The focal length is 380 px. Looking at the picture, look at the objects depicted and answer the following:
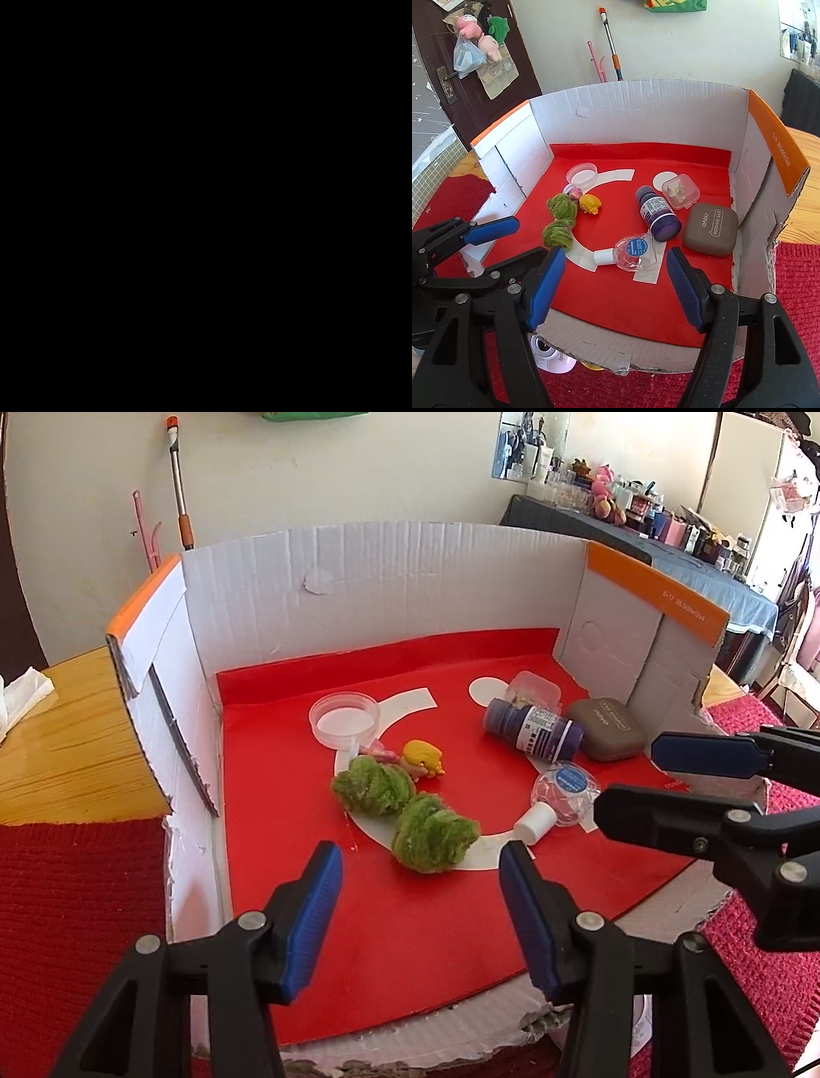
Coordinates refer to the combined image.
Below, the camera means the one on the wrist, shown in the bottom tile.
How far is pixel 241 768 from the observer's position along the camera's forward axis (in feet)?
0.628

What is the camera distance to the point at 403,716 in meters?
0.232

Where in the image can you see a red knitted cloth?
(41,910)

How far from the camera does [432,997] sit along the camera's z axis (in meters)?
0.112

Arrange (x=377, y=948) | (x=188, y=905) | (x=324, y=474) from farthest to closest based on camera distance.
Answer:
1. (x=324, y=474)
2. (x=377, y=948)
3. (x=188, y=905)

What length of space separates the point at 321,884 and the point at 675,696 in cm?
22.9

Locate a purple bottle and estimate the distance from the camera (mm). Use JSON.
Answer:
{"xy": [530, 728], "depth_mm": 199}

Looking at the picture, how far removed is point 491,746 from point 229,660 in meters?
0.167

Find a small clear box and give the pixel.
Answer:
(530, 687)

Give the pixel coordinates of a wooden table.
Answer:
[54, 747]

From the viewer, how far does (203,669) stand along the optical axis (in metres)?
0.201

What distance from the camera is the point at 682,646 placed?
18.1 cm

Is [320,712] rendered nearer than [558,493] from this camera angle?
Yes

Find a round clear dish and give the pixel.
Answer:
(345, 718)

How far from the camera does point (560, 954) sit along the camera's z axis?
0.205ft

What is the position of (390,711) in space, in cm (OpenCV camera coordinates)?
(-1.3, -2.1, 23.4)

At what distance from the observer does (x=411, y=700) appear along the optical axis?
243 mm

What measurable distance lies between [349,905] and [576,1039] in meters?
0.114

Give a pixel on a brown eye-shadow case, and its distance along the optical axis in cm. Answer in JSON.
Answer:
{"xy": [610, 728], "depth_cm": 20.7}

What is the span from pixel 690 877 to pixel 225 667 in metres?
0.280

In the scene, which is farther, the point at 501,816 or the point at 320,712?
the point at 320,712

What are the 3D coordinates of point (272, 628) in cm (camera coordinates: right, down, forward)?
(-8.3, -7.0, 20.7)

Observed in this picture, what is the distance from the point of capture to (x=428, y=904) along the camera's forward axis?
0.144 metres
